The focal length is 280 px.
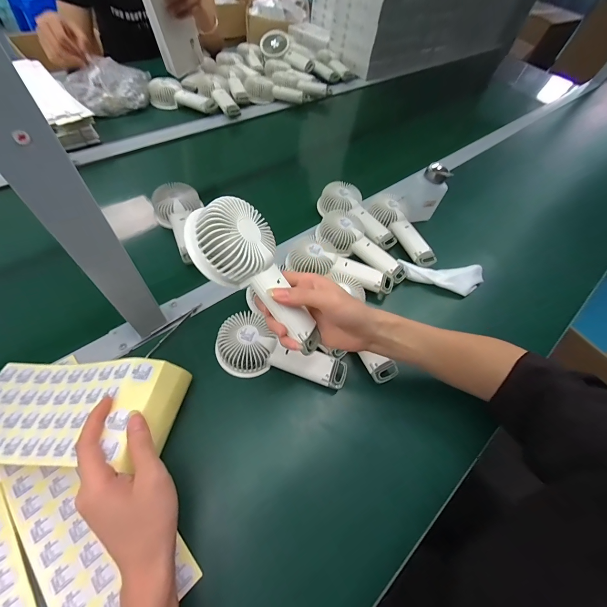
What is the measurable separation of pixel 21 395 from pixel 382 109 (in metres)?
1.707

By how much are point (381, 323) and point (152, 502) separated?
0.277 metres

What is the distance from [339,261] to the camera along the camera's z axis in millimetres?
475

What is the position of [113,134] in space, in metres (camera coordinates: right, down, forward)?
(-0.458, -0.408, 0.680)

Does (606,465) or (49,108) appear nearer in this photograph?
(606,465)

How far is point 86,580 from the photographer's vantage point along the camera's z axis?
0.270m

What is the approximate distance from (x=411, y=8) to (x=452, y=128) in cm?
55.1

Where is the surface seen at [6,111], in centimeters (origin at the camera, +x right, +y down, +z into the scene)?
(-17.4, -11.3, 16.5)

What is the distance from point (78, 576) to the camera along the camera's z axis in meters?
0.271

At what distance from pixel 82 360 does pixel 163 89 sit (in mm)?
685

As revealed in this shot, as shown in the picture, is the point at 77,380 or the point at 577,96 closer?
the point at 77,380

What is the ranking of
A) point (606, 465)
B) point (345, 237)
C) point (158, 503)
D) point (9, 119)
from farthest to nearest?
1. point (345, 237)
2. point (158, 503)
3. point (606, 465)
4. point (9, 119)

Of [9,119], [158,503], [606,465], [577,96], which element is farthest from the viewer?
[577,96]

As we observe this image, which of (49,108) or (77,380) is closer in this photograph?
(77,380)

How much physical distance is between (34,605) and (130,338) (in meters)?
0.267

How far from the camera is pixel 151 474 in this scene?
262mm

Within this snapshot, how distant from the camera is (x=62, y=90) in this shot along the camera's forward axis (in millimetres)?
604

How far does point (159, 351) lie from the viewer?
1.267 feet

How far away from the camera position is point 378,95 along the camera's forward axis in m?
1.370

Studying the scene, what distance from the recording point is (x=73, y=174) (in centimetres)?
20.7

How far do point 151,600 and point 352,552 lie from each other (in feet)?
0.730

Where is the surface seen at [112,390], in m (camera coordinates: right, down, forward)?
(-0.205, 0.093, 0.304)

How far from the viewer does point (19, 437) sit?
0.998 feet
